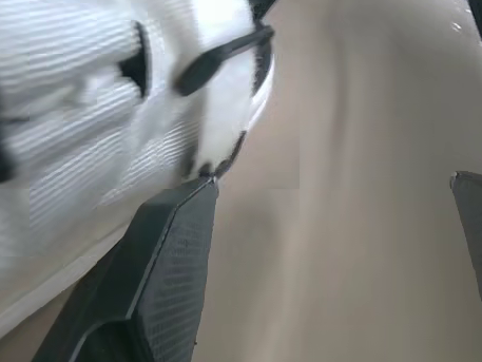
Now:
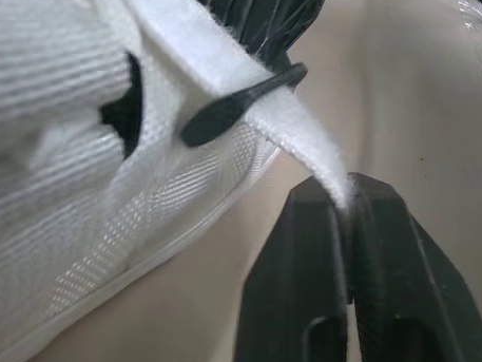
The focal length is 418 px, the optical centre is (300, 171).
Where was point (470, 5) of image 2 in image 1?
out of view
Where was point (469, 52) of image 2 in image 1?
[441, 12]
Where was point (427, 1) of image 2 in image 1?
out of view
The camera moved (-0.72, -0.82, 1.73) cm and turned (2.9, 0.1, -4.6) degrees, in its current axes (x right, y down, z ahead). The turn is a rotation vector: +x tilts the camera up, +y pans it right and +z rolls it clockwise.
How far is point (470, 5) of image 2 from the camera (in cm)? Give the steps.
In image 1: out of view, so can't triangulate
Depth ≈ 32.7 cm
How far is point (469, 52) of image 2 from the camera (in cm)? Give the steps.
In image 1: (441, 12)
Lens distortion: small
Without the rotation = (441, 12) rotated by (-2.9, -0.1, 4.6) degrees = (449, 47)
Disparity in x = 449 − 469 = -20 px
Pixels from centre = 449 − 300 = 149 px
Depth = (focal length × move right − pixels from centre × move ahead) / disparity = (418 × (-0.72) − 149 × 1.73) / (-20) = (-300.96 − 257.77) / (-20) = -558.73 / (-20) = 27.9 cm
